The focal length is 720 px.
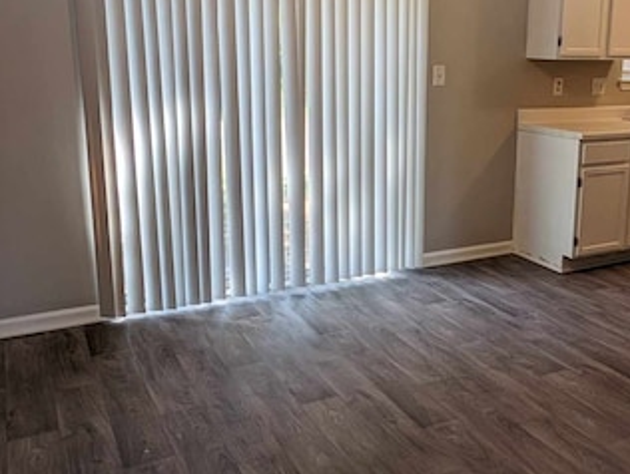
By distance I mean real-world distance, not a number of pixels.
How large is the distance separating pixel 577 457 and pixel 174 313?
7.34ft

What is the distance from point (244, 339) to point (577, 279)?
2087 mm

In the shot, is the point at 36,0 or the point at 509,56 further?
the point at 509,56

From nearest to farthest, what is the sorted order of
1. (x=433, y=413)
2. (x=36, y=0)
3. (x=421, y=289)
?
(x=433, y=413) < (x=36, y=0) < (x=421, y=289)

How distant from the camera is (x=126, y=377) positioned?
325 cm

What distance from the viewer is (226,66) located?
3.76 m

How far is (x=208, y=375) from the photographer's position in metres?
3.22

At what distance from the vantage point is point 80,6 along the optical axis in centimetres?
346

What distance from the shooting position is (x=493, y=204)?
15.6 feet

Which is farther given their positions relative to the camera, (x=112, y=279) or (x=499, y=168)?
(x=499, y=168)

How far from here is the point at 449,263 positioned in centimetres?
465

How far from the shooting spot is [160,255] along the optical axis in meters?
3.87

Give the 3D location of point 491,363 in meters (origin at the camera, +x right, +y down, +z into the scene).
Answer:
(0.80, 0.57, 3.20)

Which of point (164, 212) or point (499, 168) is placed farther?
point (499, 168)

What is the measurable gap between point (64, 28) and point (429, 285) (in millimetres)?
2352

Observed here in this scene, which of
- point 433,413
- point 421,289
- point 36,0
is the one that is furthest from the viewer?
point 421,289

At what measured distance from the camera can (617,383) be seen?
294 centimetres

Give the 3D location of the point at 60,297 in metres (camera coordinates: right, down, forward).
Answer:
(-1.22, 0.29, 3.79)

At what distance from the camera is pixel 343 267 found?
14.2 ft

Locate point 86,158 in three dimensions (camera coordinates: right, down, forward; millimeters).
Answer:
(-1074, -387, 3644)

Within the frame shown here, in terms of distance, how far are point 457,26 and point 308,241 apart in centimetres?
163

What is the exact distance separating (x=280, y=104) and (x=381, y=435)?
1962mm

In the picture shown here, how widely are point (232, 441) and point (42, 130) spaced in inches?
70.6
